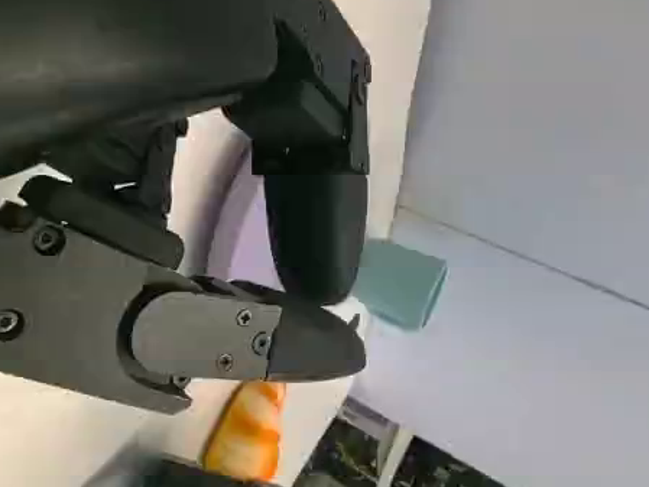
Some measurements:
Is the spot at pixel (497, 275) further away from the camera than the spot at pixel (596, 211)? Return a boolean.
True

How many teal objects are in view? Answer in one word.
One

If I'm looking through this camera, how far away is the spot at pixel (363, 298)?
62.5 centimetres

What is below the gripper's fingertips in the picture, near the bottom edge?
An orange and white item that looks like a piece of bread is below the fingertips.

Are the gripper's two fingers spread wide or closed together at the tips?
The fingers are closed together at the tips.

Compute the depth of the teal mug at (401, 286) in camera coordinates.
59.2 centimetres

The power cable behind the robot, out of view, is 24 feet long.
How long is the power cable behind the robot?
The power cable is 24 feet long.

